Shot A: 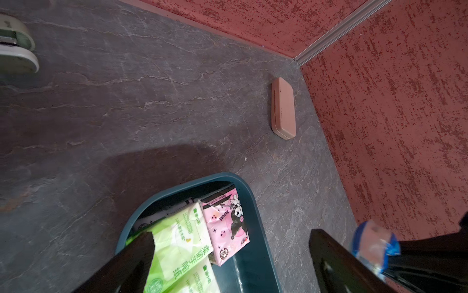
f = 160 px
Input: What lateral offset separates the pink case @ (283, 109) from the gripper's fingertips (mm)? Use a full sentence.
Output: The arm's lateral step to align the jaws with the pink case @ (283, 109) is 132 mm to the right.
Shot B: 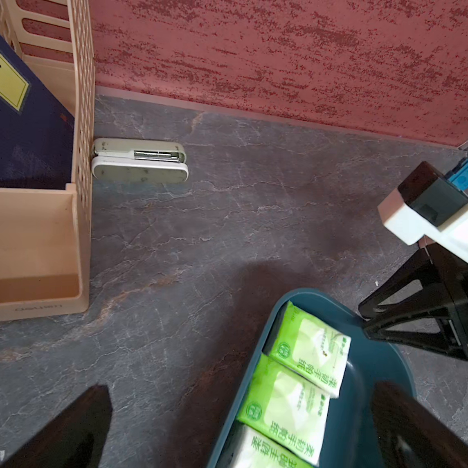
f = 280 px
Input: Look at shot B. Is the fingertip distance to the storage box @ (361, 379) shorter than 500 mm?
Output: yep
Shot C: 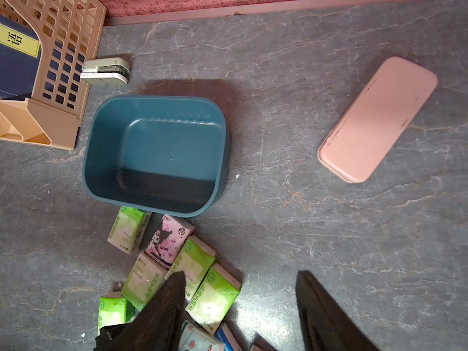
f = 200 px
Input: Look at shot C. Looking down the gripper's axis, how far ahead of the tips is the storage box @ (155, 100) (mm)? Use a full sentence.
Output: The forward distance from the fingertips along the approach axis to the storage box @ (155, 100) is 275 mm.
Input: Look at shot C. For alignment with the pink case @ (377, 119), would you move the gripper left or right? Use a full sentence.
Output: Compared with the jaws, the pink case @ (377, 119) is off to the right.
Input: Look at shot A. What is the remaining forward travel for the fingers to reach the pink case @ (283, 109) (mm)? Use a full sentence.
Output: Along the gripper's pointing direction, the pink case @ (283, 109) lies ahead of the fingertips by 357 mm.
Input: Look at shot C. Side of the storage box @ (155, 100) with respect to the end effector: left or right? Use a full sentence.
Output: Horizontally, the storage box @ (155, 100) is offset from the gripper to the left.
